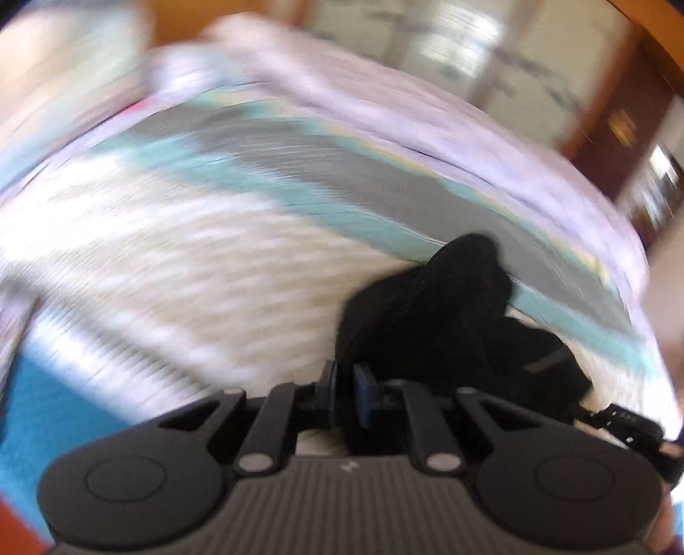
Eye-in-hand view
how much deeper in the frame is the point at 574,147 than the point at 557,201

79.4 cm

how much deeper in the frame is the point at 369,22 than the point at 610,346

99.6 cm

how much deeper in the frame is the point at 612,177 than the point at 102,153

149.4 cm

I'd like the distance from the camera to the point at 385,523.

4.3 cm

What's the as-the-crow-flies distance from the point at 610,346 to the point at 612,177?

239.1 cm

If you measured straight from the point at 385,523 to the point at 574,147 with a ruler, what would you get?

250.0 cm

